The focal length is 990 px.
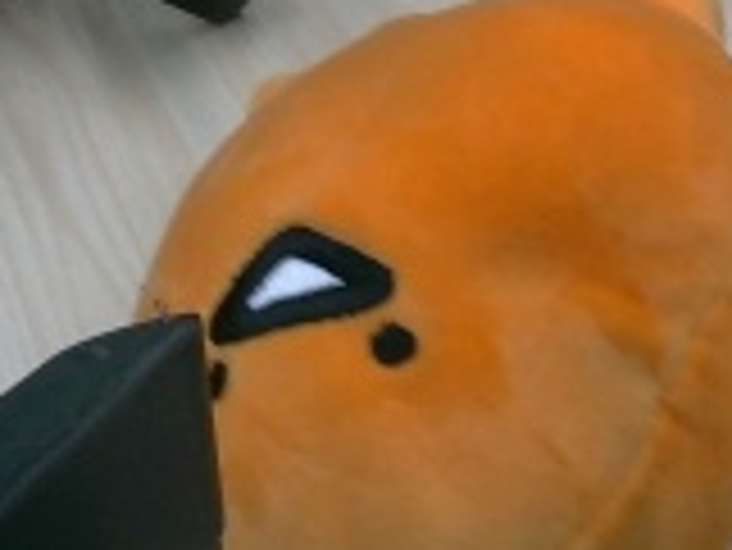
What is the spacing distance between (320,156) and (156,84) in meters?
0.17

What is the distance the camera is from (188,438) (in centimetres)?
8.8

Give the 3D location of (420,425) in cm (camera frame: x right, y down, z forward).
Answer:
(0.8, 2.0, 13.5)

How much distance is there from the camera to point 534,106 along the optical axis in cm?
14.8

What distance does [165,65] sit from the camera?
0.32m

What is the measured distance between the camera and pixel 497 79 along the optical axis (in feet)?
0.50

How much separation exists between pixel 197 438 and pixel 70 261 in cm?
20.7

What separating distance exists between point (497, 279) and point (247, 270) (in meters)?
0.04

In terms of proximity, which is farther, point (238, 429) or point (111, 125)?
point (111, 125)

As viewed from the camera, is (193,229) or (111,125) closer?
(193,229)

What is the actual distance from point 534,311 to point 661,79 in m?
0.05

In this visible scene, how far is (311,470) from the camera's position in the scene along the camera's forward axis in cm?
13.7

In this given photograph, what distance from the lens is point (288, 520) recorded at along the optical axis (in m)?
0.14

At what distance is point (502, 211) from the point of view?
14.3 cm

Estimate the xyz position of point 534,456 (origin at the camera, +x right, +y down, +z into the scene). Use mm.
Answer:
(23, 25, 136)

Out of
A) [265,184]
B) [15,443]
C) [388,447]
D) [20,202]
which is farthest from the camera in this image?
[20,202]

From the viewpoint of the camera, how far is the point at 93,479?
0.246ft

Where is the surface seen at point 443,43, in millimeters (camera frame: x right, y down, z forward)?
(13, -37, 161)

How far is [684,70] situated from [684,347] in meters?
0.05

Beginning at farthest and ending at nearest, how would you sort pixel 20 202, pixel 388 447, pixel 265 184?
pixel 20 202 → pixel 265 184 → pixel 388 447

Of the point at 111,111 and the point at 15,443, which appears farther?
the point at 111,111

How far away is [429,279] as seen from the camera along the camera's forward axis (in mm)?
141
